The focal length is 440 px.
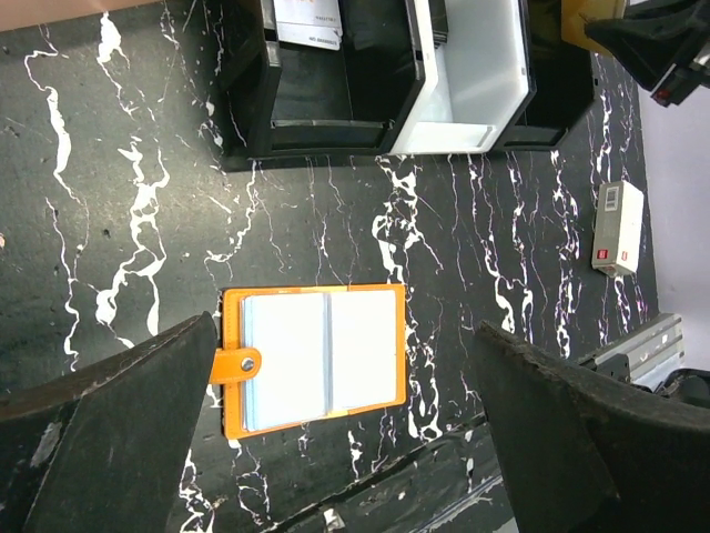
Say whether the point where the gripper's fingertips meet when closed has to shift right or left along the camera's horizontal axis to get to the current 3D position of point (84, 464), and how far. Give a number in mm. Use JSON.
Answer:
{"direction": "left", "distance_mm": 45}

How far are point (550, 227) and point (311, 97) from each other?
0.34 m

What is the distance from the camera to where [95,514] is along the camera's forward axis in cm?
8.1

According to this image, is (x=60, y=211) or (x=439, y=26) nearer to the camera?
(x=60, y=211)

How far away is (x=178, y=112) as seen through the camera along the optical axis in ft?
0.93

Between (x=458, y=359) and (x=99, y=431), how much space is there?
384 millimetres

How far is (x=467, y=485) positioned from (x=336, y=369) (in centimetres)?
21.4

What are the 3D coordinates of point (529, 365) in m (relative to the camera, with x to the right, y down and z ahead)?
(0.043, 0.023, 0.102)

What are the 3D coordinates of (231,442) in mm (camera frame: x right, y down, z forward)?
(-80, 120, 300)

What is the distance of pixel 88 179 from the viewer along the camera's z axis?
0.837 feet

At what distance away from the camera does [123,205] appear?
26.5 cm

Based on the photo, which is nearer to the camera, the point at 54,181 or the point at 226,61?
the point at 54,181

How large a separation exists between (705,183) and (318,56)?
628 millimetres

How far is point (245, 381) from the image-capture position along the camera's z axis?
0.971ft

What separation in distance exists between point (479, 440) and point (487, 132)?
30.3 centimetres

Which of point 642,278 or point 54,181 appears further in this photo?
point 642,278

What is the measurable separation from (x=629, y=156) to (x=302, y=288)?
570 mm

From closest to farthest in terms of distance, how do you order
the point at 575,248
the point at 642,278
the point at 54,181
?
the point at 54,181 → the point at 575,248 → the point at 642,278

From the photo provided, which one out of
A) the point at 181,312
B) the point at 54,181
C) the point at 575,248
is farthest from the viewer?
the point at 575,248

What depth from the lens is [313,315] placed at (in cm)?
32.6

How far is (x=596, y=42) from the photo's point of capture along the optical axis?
39.0 centimetres

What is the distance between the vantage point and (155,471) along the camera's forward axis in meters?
0.10

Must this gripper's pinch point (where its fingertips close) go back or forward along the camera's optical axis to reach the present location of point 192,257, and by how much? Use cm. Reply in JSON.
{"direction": "forward", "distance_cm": 13.9}

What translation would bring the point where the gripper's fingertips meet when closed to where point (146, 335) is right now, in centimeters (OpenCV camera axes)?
(-12.4, 2.3, 12.2)

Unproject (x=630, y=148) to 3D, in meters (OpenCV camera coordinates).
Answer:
(0.418, -0.178, 0.633)

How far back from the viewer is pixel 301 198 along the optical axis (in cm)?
33.3

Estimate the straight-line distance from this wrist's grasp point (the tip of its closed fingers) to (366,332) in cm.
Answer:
20.7
